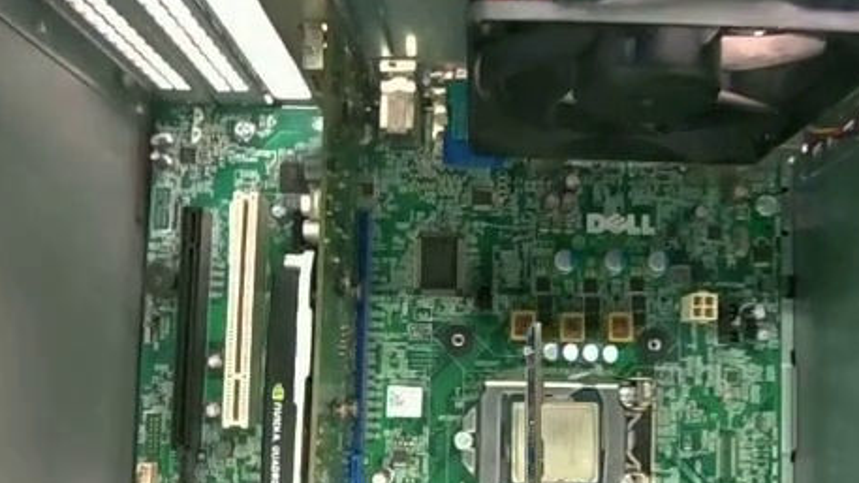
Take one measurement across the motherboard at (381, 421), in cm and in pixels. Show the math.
Physical span ≈ 24.2 cm
Endpoints: (138, 421), (779, 421)
Apparent span = 779 - 138 = 641 px
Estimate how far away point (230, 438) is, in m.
0.278
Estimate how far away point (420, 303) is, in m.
0.284
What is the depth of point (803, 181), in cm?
28.9
